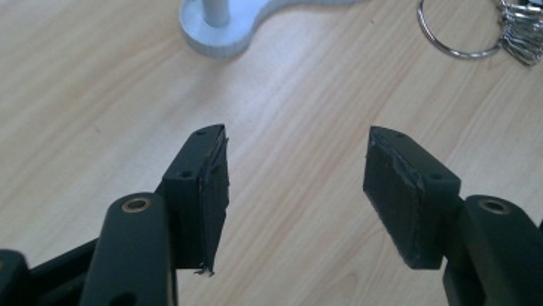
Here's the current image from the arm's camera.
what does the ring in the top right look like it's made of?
It looks like shiny silver-coloured metal.

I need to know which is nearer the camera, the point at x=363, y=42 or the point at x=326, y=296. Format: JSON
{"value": "point at x=326, y=296"}

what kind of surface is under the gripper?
It's a light surface with a wood-grain look, like a tabletop.

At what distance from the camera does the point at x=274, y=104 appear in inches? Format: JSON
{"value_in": 10.0}

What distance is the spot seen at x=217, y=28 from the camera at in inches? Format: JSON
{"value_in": 10.0}

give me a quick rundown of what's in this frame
Two black gripper jaws come in from the bottom left and right, open with nothing between them. At the top there's part of a pale grey flat piece with a rounded end and an upright post. A ring with a bunch of small shiny pieces sits at the top right, partly cut off by the frame.

